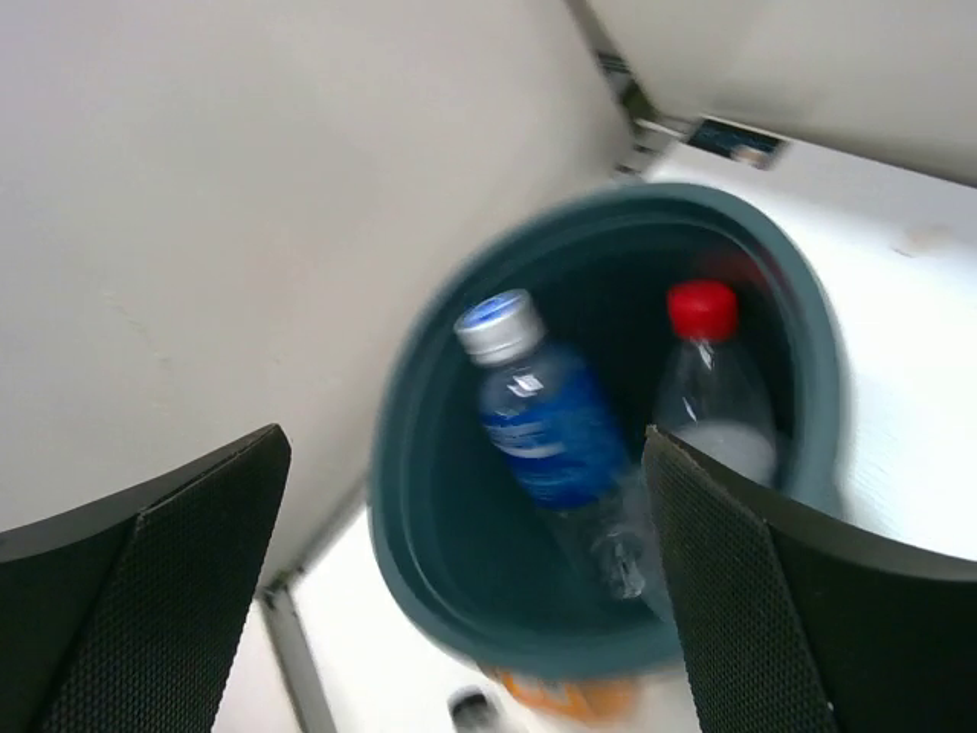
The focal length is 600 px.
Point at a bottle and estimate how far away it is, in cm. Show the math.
Location: (547, 419)
Edge pixels: (514, 472), (613, 422)
Span in the image = √((613 − 514)² + (472 − 422)²) = 111 px
Real span ≈ 6.2 cm
Distance = focal length × real span ÷ span in the image = 600 × 6.2 ÷ 111 = 33.5 cm
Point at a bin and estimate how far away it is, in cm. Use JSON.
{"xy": [473, 568], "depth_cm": 30.8}
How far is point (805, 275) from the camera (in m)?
0.22
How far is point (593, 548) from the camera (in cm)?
32.7
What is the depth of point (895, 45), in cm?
39.2
